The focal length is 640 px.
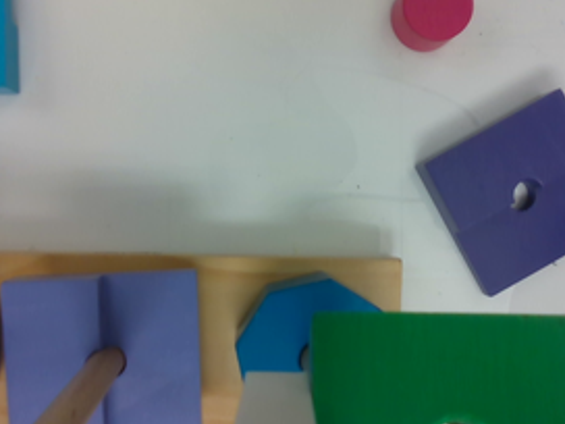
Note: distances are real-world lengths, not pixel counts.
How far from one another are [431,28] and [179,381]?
0.202 metres

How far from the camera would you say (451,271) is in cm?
33.6

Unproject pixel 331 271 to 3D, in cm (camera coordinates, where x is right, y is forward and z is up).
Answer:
(2.4, 31.5, -2.9)

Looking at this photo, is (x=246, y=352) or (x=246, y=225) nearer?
(x=246, y=352)

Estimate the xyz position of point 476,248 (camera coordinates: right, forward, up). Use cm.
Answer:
(10.0, 32.5, -1.9)

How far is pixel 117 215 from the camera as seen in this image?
32.6 cm

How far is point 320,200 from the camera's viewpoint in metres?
0.331

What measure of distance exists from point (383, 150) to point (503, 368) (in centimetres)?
23.6

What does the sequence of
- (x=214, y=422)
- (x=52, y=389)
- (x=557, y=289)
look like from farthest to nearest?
(x=557, y=289) > (x=214, y=422) > (x=52, y=389)

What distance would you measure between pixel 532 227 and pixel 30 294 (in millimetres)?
242

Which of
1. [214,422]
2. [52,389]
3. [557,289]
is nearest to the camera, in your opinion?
[52,389]

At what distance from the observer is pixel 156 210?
1.073ft

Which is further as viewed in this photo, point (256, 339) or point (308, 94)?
point (308, 94)

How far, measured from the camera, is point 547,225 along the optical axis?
327 mm

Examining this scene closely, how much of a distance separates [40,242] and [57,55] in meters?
0.094

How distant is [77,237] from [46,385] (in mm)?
81

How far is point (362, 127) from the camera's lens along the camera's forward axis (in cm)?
33.1

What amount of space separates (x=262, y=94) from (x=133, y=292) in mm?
120

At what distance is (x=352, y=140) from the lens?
331 millimetres

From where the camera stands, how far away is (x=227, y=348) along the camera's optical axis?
31.2cm

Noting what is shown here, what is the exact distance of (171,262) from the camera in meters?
0.311

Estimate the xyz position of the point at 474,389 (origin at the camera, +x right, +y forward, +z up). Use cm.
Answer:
(3.1, 10.2, -2.9)

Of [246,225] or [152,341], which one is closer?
[152,341]
